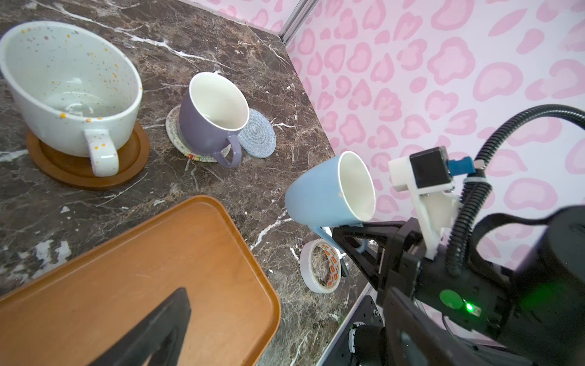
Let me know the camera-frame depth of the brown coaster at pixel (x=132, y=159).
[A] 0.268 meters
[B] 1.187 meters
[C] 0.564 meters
A
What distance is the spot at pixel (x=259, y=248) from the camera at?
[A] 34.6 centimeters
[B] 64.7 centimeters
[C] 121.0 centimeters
A
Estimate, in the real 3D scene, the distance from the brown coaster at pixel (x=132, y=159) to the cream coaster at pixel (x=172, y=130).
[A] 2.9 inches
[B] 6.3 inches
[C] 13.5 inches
A
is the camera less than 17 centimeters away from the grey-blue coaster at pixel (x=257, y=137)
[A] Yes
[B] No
B
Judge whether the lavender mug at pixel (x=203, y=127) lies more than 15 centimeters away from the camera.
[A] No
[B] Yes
B
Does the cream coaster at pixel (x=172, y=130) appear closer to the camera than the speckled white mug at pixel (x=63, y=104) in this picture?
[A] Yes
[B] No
B
